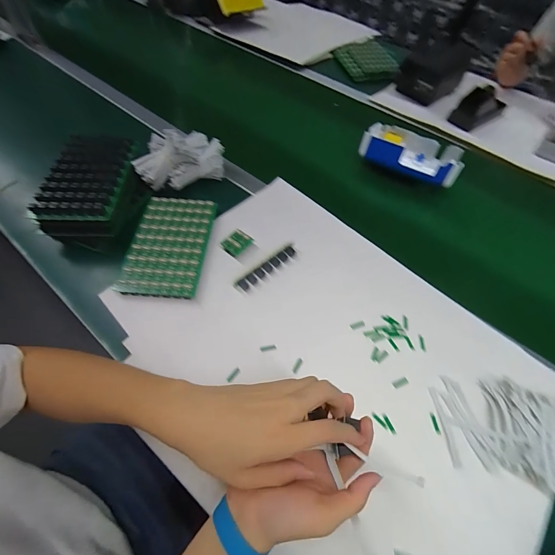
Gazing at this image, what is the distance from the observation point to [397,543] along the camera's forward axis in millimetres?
317

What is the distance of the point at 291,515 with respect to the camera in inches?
10.08

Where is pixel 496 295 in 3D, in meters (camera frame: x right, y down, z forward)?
(0.402, 0.032, 0.565)

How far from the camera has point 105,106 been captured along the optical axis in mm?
754

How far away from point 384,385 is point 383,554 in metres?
0.169

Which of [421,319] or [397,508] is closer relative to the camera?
[397,508]

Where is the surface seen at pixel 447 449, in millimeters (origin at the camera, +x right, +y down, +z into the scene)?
(199, 202, 362)

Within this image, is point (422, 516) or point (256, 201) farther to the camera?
point (256, 201)

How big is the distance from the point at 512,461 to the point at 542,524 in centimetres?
5.9

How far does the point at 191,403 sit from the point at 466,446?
324 mm

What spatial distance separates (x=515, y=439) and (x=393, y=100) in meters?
0.786

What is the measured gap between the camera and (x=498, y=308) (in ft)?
1.856

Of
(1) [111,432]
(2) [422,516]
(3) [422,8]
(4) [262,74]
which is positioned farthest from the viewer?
(3) [422,8]

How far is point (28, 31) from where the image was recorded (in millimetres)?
853

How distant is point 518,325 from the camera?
55.7cm

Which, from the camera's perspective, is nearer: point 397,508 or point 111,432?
point 397,508

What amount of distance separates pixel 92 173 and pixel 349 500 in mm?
541

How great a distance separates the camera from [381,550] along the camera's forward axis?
315mm

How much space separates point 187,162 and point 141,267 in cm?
21.4

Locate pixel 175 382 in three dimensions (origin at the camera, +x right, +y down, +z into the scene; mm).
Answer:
(-98, 100, 294)

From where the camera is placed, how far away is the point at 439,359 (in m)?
0.419

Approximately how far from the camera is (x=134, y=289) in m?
0.447

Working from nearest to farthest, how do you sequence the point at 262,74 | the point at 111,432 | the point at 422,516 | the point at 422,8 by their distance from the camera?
the point at 422,516, the point at 111,432, the point at 262,74, the point at 422,8
